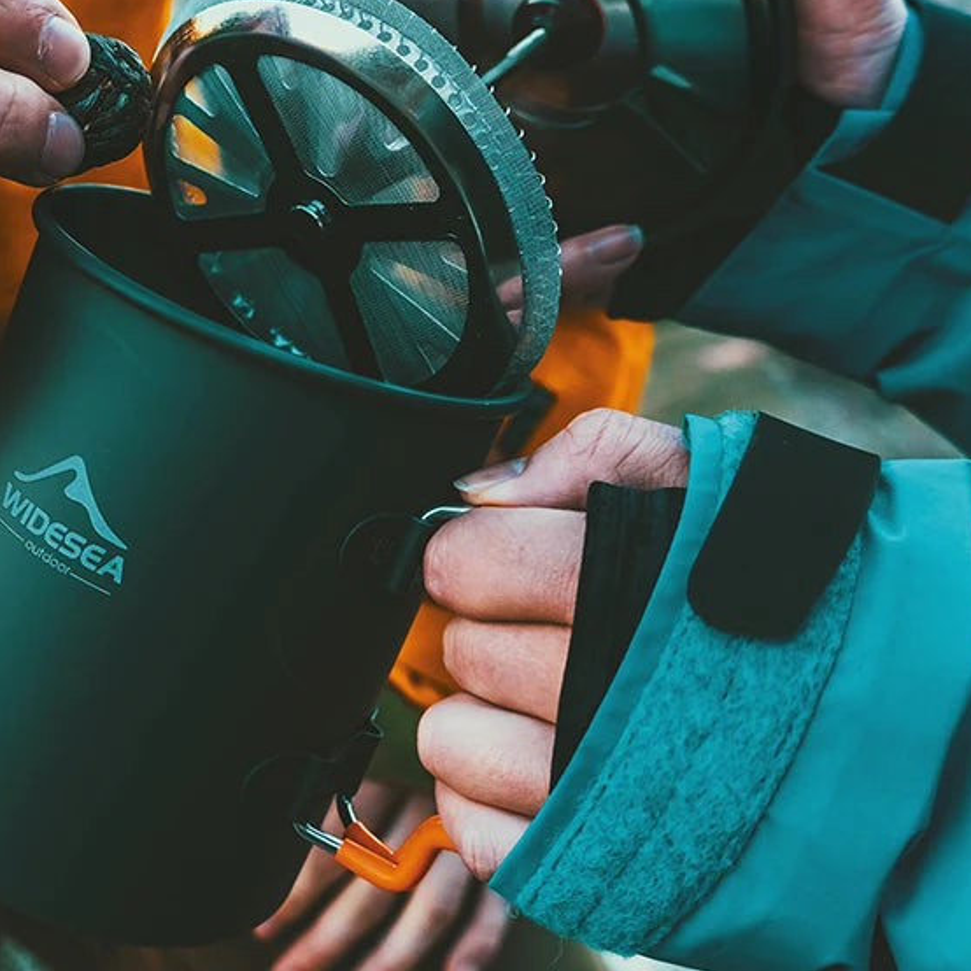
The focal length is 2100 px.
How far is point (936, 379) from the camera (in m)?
0.58
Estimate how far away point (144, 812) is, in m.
0.43
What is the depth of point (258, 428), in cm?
40.4
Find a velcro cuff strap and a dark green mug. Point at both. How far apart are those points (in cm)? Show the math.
Velcro cuff strap: pixel (780, 531), depth ≈ 39.3 cm
Dark green mug: pixel (155, 596), depth ≈ 41.5 cm
Offset in the image plane ≈ 12.0 cm
Depth offset = 41.5 − 39.3 = 2.2 cm
Total distance = √(offset in the image plane² + depth offset²) = √(12.0² + 2.2²) = 12.2 cm
